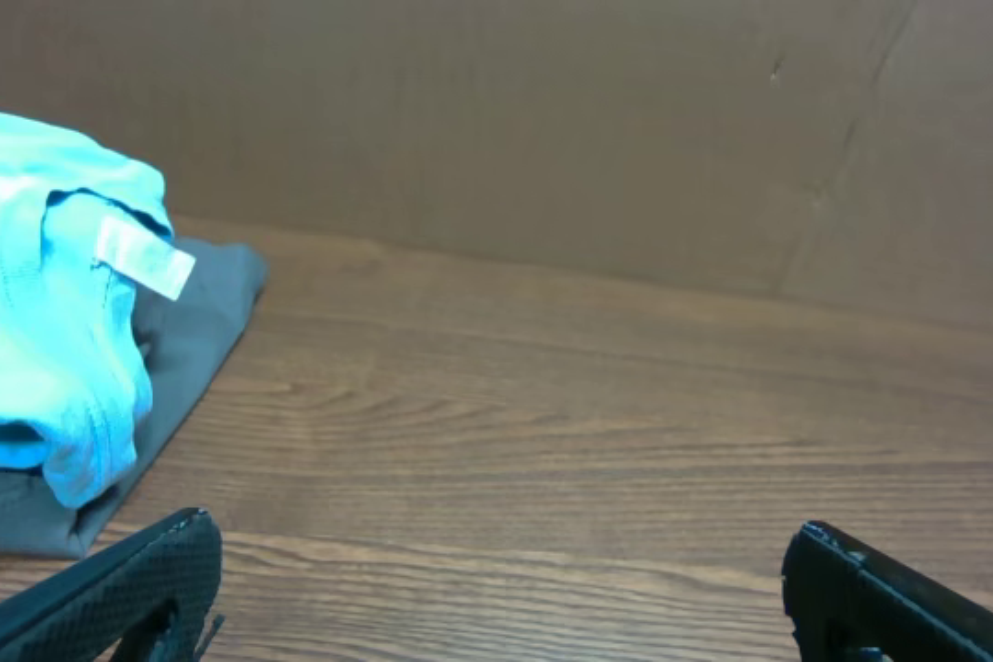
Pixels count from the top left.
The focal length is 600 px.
Before grasping the blue cloth located at (34, 383), should you move the gripper right? Write 1 for yes and 0 for no. 0
how far in front of the tool tip is the white care label located at (140, 256), along the approach
(Unit: mm) Leave out the unit. 222
Could you tell me how far to the left or right the white care label located at (140, 256) is from the fingers in mm? 191 left
Is the gripper going to be short of the blue cloth located at (34, 383) even after moving 60 millimetres in the direction it points? Write 1 for yes and 0 for no. 1
